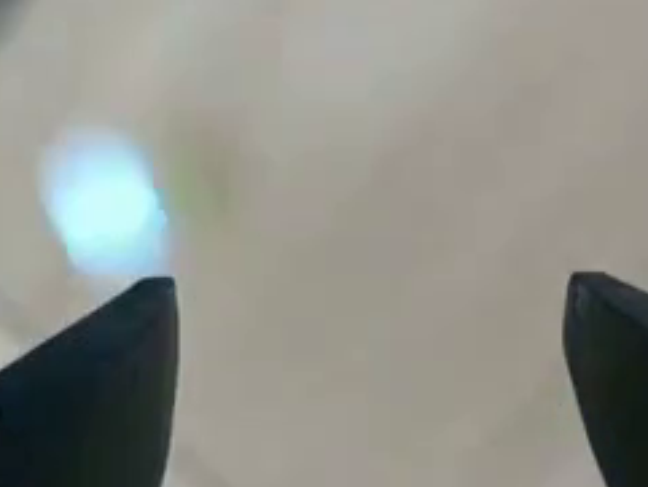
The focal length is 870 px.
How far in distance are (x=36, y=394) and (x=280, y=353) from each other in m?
0.185

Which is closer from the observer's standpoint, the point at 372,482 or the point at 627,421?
the point at 627,421

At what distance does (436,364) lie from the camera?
9.96 inches

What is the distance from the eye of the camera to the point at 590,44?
22.9 centimetres

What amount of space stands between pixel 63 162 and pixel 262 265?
0.216ft

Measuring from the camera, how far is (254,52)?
0.239 m

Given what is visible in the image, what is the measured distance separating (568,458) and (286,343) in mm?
86

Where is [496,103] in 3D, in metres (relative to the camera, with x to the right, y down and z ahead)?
(0.046, -0.038, 0.235)

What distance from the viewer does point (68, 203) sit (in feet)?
0.838

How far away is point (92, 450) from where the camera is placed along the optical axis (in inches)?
3.00

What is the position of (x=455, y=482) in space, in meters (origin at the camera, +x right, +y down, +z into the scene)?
(0.038, 0.069, 0.261)

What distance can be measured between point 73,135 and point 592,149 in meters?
0.146

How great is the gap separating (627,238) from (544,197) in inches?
0.97

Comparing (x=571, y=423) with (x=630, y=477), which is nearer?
(x=630, y=477)

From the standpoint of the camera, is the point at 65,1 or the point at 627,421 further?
the point at 65,1

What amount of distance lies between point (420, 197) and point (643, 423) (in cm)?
15.7

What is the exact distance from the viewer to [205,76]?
0.242m

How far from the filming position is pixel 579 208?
0.239 meters

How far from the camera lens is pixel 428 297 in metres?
0.249

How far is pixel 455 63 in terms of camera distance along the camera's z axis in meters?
0.234

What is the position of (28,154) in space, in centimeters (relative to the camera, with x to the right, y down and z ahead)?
(-8.8, -2.6, 25.3)
